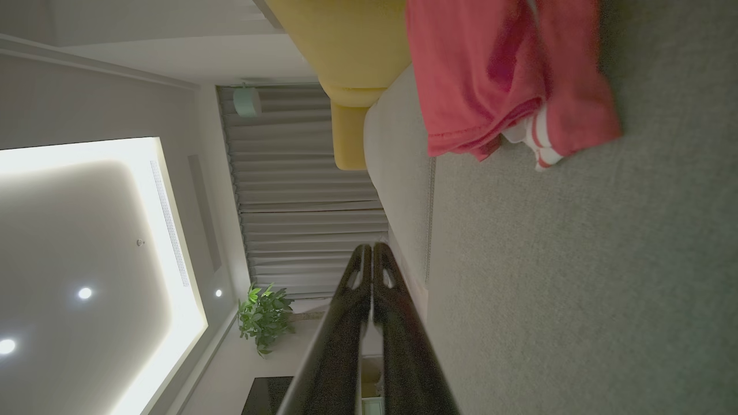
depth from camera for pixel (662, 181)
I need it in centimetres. roughly 10.2 centimetres
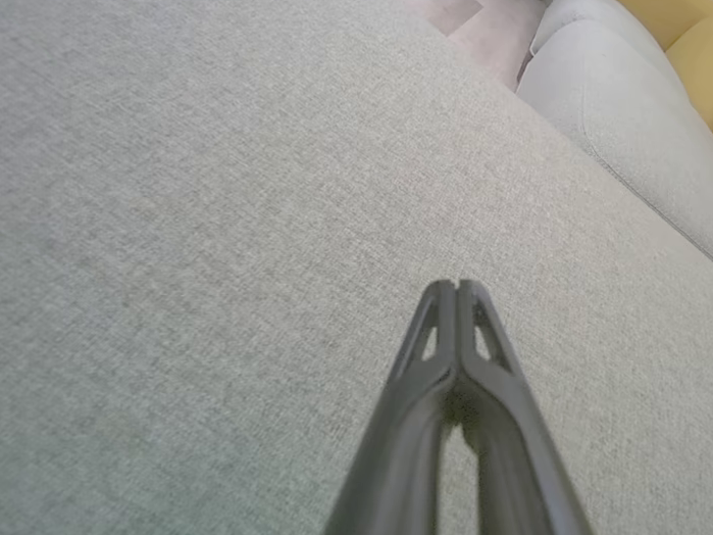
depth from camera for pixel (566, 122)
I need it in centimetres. roughly 67.8 centimetres
